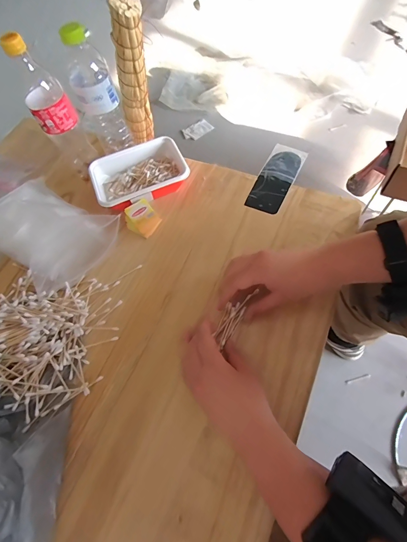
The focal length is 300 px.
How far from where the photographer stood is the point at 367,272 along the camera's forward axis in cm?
36.4

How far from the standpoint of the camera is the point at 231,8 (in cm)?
166.6

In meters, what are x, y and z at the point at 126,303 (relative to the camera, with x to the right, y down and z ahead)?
(-0.121, 0.052, 0.471)

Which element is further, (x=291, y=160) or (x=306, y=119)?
(x=306, y=119)

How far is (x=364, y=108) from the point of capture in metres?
1.29

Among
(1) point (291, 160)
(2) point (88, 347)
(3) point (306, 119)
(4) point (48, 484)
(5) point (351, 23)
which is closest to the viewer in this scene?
(4) point (48, 484)

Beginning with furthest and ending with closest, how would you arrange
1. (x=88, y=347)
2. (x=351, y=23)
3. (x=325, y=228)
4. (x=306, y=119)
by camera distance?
(x=351, y=23)
(x=306, y=119)
(x=325, y=228)
(x=88, y=347)

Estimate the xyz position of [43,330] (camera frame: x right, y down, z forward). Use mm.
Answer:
(-234, 87, 434)

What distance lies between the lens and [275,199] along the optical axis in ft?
1.73

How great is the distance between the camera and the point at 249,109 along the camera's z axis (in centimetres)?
136.2

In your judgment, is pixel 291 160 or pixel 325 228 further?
pixel 291 160

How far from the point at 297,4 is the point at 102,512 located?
7.793 feet

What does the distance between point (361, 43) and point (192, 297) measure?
176.9 centimetres

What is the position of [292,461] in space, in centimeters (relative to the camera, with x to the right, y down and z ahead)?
(9.1, 19.6, 30.6)

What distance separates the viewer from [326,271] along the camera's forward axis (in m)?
0.36

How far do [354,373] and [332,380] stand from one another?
6.9cm

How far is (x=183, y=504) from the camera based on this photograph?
14.07 inches

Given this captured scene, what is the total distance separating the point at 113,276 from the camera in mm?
490

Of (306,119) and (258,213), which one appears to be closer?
(258,213)

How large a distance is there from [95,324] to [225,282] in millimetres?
210

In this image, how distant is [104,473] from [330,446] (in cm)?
64.3

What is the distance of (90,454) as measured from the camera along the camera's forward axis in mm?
388

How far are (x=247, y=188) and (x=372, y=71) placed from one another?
1367 millimetres
